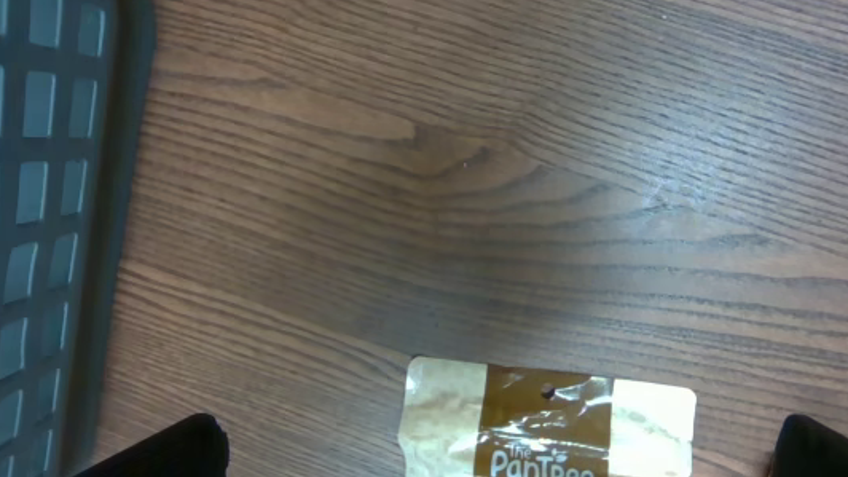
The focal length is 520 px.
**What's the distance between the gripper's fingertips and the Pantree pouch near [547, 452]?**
Distance is 19 cm.

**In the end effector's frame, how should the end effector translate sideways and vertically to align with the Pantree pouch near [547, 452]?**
Shift 3 cm to the right and 14 cm down.

